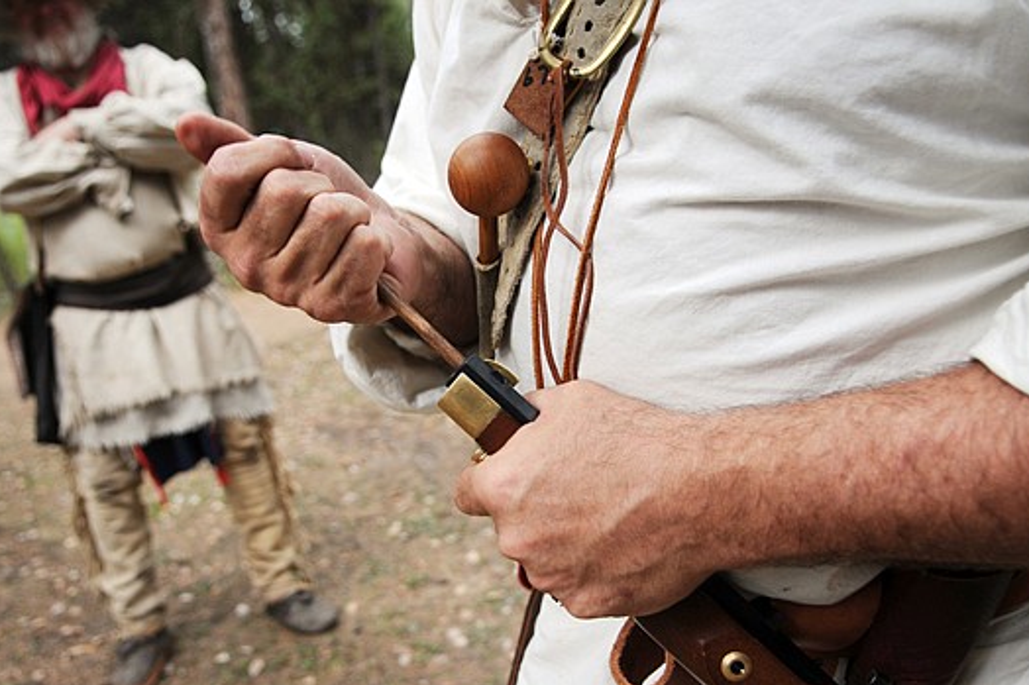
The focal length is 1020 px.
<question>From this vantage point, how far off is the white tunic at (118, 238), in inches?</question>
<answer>Approximately 85 in.</answer>
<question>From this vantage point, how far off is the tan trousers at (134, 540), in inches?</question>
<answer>Approximately 93 in.</answer>
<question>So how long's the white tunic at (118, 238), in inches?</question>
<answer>It measures roughly 33 in.</answer>
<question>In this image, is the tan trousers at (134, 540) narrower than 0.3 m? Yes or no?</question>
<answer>No.</answer>
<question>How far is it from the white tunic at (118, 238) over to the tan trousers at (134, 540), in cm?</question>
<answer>Close to 71 cm.</answer>
